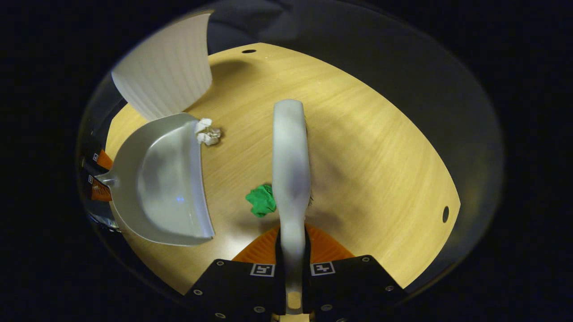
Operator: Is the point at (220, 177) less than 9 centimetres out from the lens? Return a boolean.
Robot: false
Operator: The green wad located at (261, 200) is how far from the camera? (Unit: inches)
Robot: About 6 inches.
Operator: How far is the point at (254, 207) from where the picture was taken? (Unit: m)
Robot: 0.16 metres or so.
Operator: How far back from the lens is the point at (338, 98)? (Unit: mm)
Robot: 240 millimetres from the camera.
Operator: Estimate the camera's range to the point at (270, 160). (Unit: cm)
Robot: Close to 18 centimetres.
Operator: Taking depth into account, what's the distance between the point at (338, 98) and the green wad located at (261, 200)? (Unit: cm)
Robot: approx 25 centimetres
